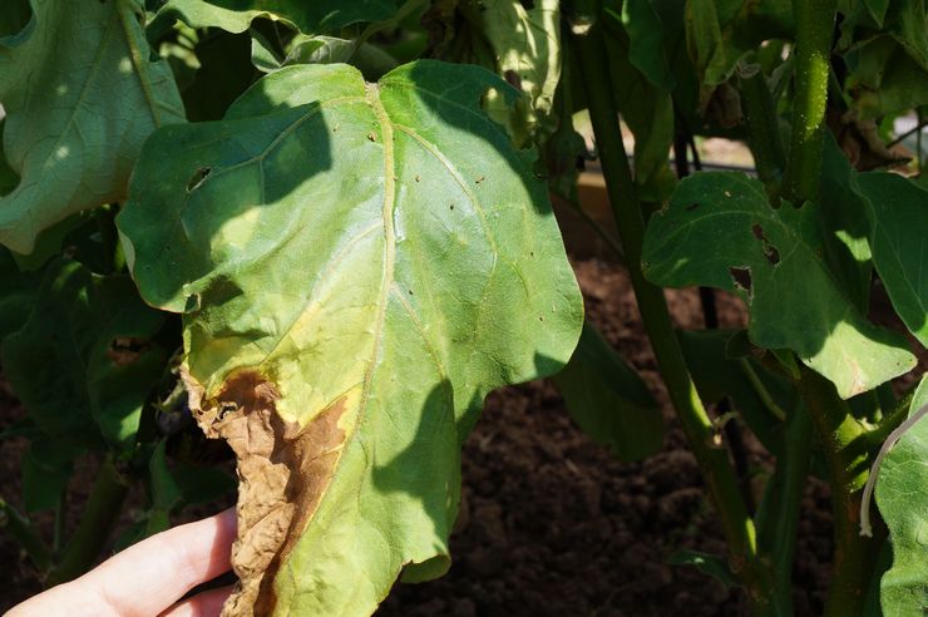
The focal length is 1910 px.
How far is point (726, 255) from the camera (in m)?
0.874
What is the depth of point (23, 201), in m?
0.873
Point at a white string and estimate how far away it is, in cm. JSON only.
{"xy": [879, 462], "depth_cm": 84.0}
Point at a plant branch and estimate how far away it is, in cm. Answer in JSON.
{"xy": [662, 321], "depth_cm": 100.5}
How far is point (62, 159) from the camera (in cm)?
88.8
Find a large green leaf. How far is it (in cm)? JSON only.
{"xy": [770, 276], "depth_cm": 86.8}
